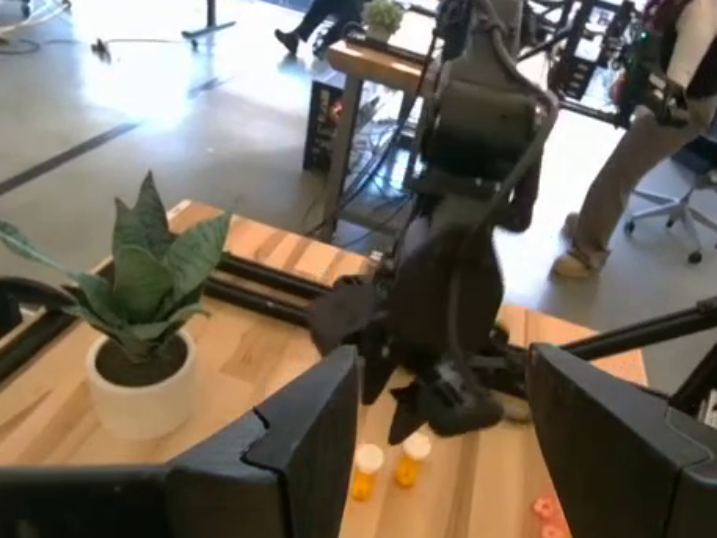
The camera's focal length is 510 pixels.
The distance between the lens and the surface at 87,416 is 0.5 m.
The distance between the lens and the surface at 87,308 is 0.4 m.
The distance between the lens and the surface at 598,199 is 2.2 m.
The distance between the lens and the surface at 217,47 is 4.1 m.
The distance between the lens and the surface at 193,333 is 0.6 m.
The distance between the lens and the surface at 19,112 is 2.7 m.
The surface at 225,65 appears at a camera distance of 3.8 m.
